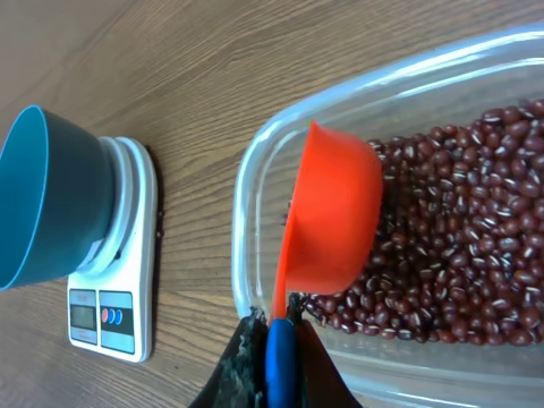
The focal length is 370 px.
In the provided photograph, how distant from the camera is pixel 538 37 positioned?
10.4cm

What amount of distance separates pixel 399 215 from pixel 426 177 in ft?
0.07

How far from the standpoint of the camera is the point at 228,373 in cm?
6.4

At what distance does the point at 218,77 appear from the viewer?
0.34m

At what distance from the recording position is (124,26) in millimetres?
499

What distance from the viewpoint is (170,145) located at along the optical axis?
371 mm

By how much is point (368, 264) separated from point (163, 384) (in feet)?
0.78

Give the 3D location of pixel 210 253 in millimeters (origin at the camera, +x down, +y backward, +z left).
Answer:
(40, -304, 50)

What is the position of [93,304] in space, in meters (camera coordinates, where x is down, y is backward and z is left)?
(0.103, -0.384, 0.183)

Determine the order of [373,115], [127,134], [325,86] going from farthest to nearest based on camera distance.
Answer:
1. [127,134]
2. [325,86]
3. [373,115]

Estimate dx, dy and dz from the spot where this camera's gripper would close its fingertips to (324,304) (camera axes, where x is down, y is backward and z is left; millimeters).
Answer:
(14, -83, -22)

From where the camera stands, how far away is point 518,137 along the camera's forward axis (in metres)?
0.13

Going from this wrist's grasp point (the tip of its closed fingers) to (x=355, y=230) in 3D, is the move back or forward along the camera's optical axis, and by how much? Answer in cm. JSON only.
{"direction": "forward", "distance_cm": 2.1}

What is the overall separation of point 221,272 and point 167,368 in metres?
0.10

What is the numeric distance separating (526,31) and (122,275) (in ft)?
1.13

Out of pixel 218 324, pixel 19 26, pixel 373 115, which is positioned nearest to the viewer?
pixel 373 115

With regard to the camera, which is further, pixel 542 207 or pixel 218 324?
pixel 218 324

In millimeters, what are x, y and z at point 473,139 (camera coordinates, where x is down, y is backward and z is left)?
(-27, -149, -84)

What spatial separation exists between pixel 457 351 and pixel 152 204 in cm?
28.5

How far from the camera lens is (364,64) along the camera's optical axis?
0.23 meters

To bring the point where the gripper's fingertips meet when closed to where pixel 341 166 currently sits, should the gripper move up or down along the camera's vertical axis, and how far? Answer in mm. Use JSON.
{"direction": "up", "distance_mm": 47}

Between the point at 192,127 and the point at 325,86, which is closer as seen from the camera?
the point at 325,86

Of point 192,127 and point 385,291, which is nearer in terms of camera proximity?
point 385,291

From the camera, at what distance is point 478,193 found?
0.15 metres

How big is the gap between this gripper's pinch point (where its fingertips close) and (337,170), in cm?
5.2

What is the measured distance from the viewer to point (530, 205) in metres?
0.14

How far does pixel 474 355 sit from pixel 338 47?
0.20 metres
